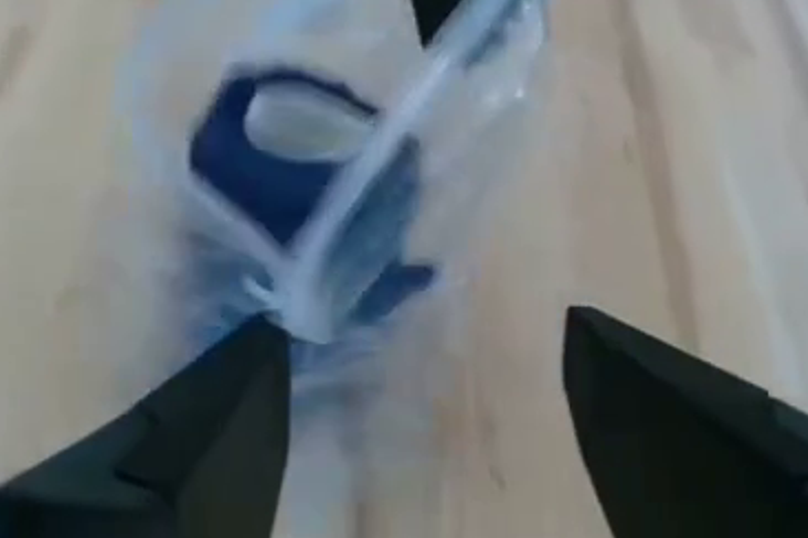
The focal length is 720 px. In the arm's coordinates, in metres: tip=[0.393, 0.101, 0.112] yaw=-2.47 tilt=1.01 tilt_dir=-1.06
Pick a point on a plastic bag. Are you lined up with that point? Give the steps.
Plastic bag: pixel (484, 31)
Where the gripper would land if lowered vertically: (298, 533)
Gap right in the picture ≈ 0.006 m
Gap up in the picture ≈ 0.050 m
Picture right, in the arm's axes = (cos(yaw), sin(yaw)) = (cos(-2.47), sin(-2.47)) = (-0.783, -0.622)
Picture up, in the arm's axes = (-sin(yaw), cos(yaw)) = (0.622, -0.783)
Move = gap right × picture right + gap up × picture up = 0.006 × (-0.783, -0.622) + 0.050 × (0.622, -0.783) = (0.026, -0.043) m
Target = tip + move = (0.393, 0.101) + (0.026, -0.043) = (0.419, 0.058) m
Distance to move = √(0.026² + (-0.043)²) = 0.050 m
Lined up (within 0.02 m)? 0.050 ≥ 0.02, so no
